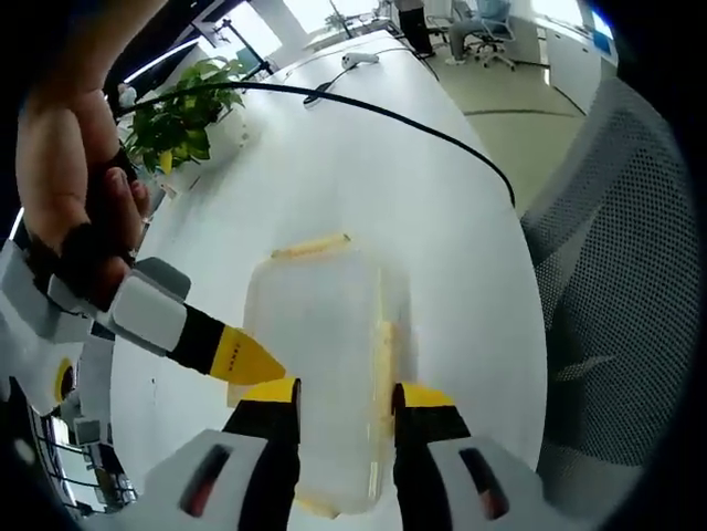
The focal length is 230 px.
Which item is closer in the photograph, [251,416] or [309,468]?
[251,416]

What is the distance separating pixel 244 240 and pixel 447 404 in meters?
0.34

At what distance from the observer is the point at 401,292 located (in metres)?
0.20

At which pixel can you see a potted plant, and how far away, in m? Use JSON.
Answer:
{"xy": [182, 110], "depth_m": 0.325}

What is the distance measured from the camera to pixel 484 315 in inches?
6.51

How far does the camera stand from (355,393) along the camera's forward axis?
7.13 inches

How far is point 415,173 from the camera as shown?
0.25 metres

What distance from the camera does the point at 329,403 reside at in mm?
185

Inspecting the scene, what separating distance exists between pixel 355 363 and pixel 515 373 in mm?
136

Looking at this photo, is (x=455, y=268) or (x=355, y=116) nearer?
(x=455, y=268)

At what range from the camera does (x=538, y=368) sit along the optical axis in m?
0.13

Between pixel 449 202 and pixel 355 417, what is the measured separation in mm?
222

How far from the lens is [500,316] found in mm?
159

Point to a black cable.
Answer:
(421,128)

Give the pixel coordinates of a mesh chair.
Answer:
(619,289)

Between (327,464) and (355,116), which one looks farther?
(355,116)

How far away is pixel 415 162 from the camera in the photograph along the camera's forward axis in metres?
0.26

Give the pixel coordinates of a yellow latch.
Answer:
[312, 246]

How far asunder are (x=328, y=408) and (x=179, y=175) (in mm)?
793

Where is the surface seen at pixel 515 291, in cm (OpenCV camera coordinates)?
(13.8, 1.5, 16.0)

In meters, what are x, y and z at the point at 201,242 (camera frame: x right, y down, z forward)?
(-0.302, -0.062, 0.403)
